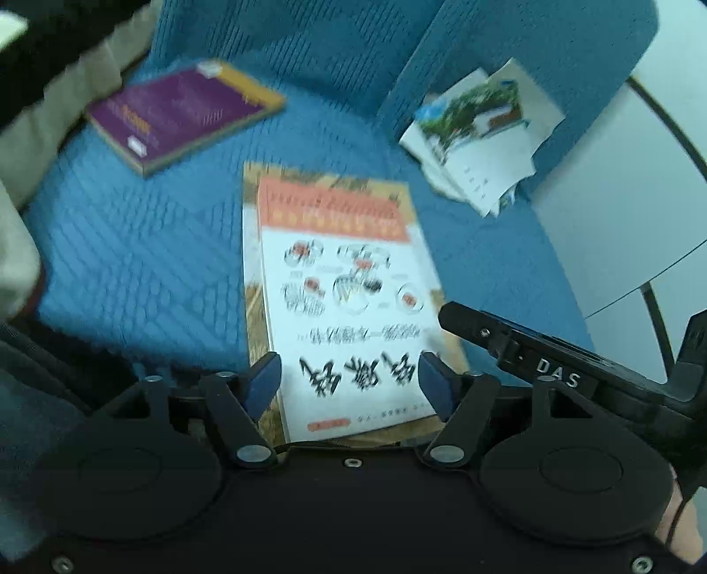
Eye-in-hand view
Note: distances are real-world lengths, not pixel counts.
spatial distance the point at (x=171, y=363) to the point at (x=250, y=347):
6 centimetres
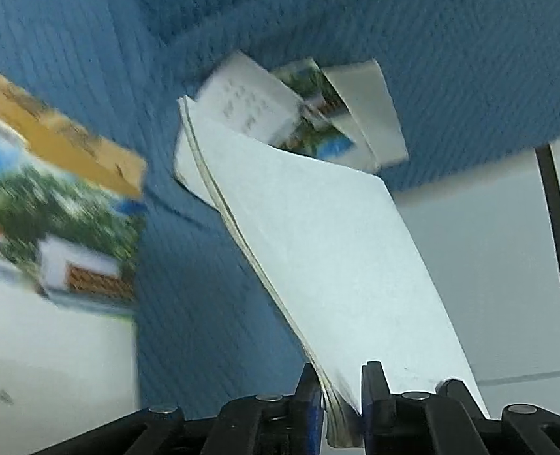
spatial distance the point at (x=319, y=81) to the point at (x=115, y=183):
26 centimetres
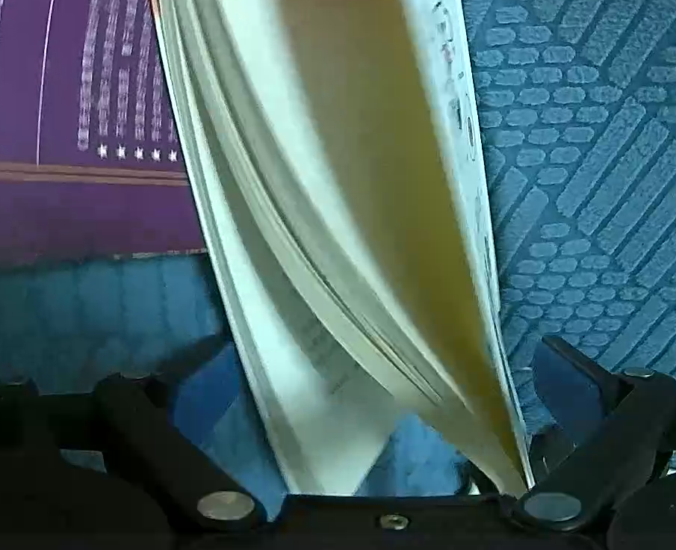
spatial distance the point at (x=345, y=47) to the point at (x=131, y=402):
10 centimetres
